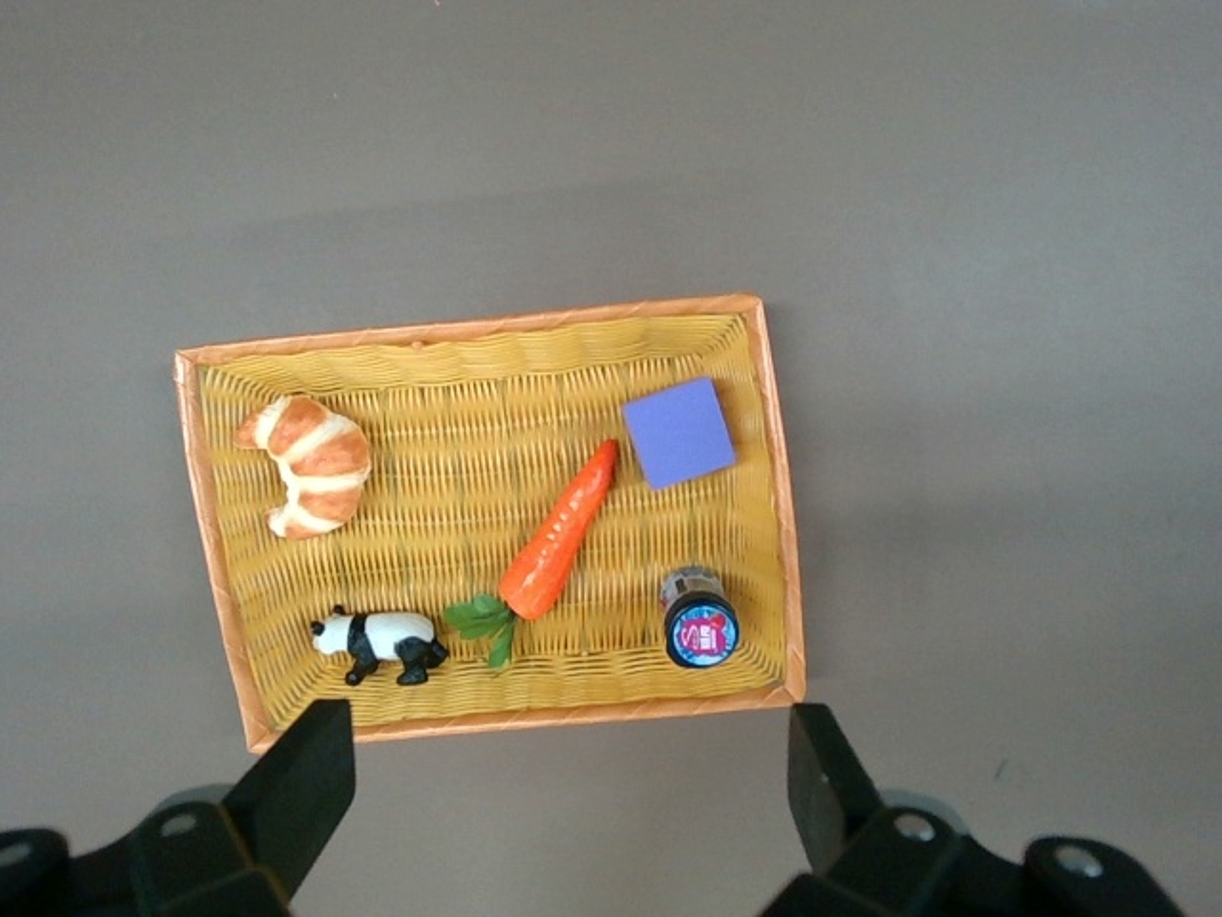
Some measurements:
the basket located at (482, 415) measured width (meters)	0.28
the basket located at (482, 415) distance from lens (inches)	22
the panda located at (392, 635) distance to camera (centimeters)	54
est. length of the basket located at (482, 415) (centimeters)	40
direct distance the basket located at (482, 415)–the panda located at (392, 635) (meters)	0.17
